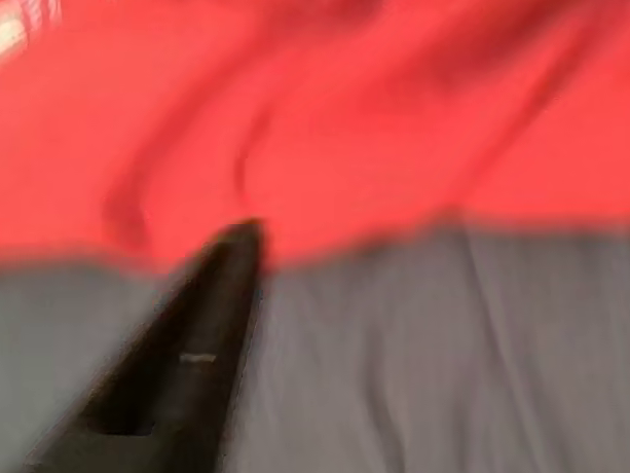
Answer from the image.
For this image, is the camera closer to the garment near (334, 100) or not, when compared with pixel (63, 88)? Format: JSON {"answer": true}
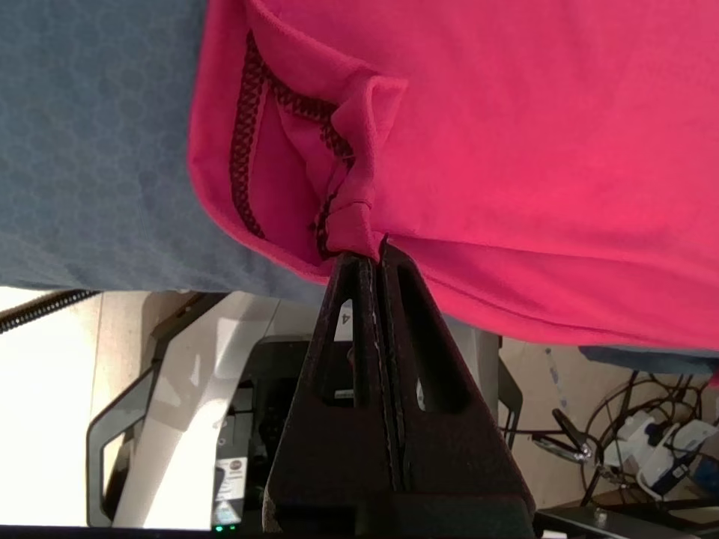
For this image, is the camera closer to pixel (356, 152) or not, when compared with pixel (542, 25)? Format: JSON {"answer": true}
